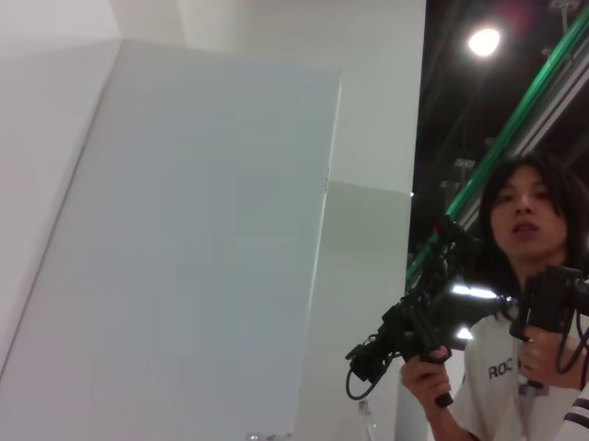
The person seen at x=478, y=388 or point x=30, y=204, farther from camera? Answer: The person seen at x=478, y=388
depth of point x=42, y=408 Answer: 724 mm
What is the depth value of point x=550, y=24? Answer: 5076 mm
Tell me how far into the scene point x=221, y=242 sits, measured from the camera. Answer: 843 mm
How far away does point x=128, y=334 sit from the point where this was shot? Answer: 773 mm
